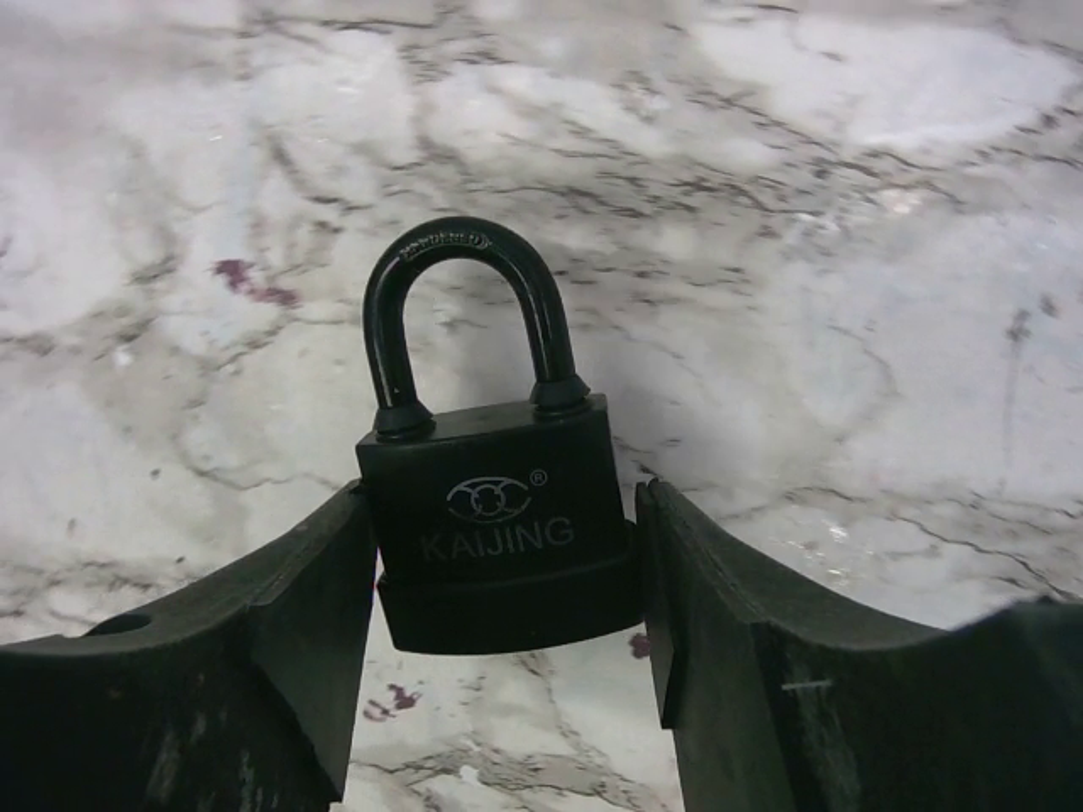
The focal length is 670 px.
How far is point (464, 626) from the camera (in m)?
0.14
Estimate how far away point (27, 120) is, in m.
0.18
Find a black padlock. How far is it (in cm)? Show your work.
Pixel: (498, 516)
Edges: (450, 217), (520, 649)
Span in the image = √((520 - 450)² + (649 - 217)²) = 438 px
Physical span ≈ 8.7 cm
Distance from the camera = focal length × physical span / span in the image = 670 × 8.7 / 438 = 13.3 cm
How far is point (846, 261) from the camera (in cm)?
15.0
